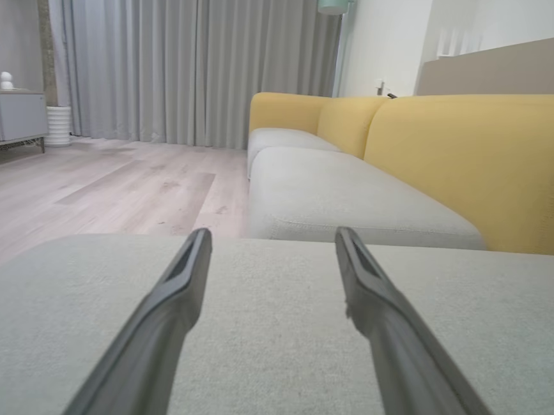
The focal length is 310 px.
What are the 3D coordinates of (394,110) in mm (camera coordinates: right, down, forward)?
(537, -444, 1436)

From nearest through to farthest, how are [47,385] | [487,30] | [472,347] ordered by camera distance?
[47,385]
[472,347]
[487,30]

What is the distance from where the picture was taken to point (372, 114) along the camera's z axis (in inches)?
66.95

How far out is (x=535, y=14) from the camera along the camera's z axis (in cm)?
136.5

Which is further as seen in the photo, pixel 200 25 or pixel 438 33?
pixel 200 25

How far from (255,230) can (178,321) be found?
2.238ft

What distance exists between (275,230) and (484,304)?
1.383 feet

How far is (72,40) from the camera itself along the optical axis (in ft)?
10.66

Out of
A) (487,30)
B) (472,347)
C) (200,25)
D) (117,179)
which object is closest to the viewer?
(472,347)

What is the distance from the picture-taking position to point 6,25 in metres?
2.39

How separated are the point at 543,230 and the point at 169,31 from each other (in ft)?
12.16

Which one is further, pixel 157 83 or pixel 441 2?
pixel 157 83

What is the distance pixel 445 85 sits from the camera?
1.57m

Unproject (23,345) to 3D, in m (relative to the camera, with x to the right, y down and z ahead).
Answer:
(-0.209, 0.114, 0.243)

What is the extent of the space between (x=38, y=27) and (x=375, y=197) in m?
3.55

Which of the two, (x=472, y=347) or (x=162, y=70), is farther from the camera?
(x=162, y=70)

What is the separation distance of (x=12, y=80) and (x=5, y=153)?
2.127ft

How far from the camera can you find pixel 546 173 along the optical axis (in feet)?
2.22

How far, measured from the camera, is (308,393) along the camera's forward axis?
225mm

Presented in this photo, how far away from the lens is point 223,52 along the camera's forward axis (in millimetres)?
3421

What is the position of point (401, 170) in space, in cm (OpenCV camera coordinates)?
(51.3, -15.2, 129.5)

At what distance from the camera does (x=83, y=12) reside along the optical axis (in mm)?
3180

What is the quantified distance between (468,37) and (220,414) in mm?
2183
